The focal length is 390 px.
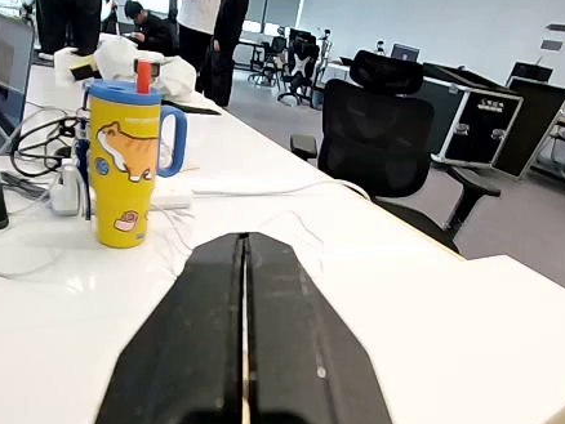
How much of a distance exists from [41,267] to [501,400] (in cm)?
52.0

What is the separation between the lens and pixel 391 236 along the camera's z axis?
72.5cm

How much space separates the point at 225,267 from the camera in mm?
76

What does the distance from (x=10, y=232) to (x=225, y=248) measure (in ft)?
1.752

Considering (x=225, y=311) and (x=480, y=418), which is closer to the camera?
(x=225, y=311)

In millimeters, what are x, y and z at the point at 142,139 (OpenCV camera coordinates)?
(-171, -88, 462)

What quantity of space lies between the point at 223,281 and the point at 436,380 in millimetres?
420

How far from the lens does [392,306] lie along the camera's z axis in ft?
1.736

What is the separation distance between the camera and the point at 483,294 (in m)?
0.603

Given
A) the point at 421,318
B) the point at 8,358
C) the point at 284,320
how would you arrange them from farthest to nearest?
the point at 421,318
the point at 8,358
the point at 284,320

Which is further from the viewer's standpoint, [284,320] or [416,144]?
[416,144]

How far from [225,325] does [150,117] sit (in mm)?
445

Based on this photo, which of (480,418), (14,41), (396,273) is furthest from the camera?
(14,41)

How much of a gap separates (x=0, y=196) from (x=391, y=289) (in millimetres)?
587

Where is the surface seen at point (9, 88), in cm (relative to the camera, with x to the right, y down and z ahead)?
(-56.6, -25.8, 76.1)

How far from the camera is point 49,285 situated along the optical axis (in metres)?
0.414

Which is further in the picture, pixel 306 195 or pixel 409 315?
pixel 306 195

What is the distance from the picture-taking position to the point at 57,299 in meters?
0.398

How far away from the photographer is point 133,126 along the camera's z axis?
1.472ft

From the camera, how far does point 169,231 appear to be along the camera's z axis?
578mm

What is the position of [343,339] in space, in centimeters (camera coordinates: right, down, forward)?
(0.9, 2.0, 6.3)

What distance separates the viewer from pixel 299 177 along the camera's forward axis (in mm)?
939

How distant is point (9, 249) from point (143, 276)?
0.173 meters
